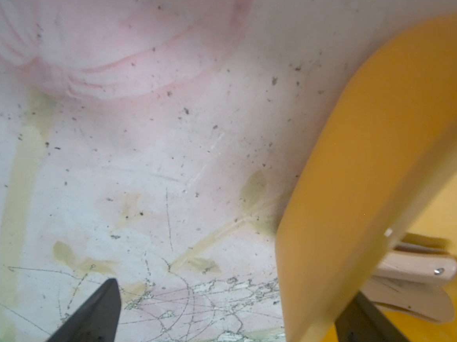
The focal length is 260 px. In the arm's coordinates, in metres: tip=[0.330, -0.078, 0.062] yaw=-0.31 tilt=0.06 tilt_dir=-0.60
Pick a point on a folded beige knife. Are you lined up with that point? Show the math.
Folded beige knife: pixel (413, 277)
Spot straight below the gripper: (223, 204)
Gap right in the image ≈ 0.109 m
Gap up in the image ≈ -0.044 m
Image right, in the arm's axes = (cos(yaw), sin(yaw)) = (cos(-0.31), sin(-0.31)) = (0.952, -0.305)
Image up, in the arm's axes = (-sin(yaw), cos(yaw)) = (0.305, 0.952)
Move = gap right × image right + gap up × image up = 0.109 × (0.952, -0.305) + (-0.044) × (0.305, 0.952) = (0.090, -0.075) m
Target = tip + move = (0.330, -0.078) + (0.090, -0.075) = (0.420, -0.153) m
Length of the move = √(0.090² + (-0.075)²) = 0.117 m
Lined up (within 0.02 m)? 0.117 ≥ 0.02, so no
